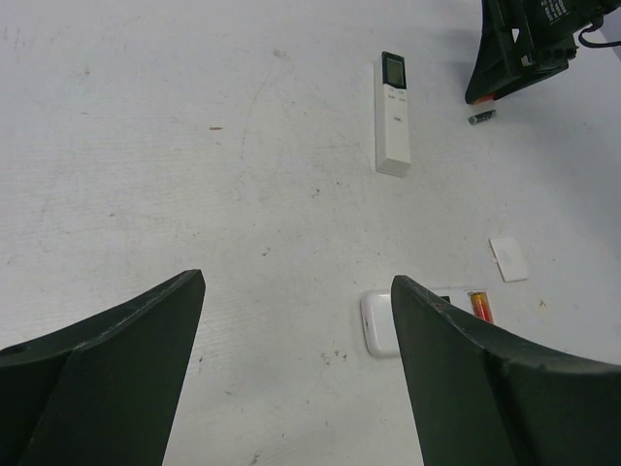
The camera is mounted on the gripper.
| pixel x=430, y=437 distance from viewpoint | 10.0 centimetres |
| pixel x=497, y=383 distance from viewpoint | 6.5 centimetres |
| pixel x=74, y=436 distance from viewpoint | 7.1 centimetres |
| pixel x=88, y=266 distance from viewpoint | 28.3 centimetres |
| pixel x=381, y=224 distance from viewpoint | 37.3 centimetres |
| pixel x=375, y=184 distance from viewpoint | 38.9 centimetres |
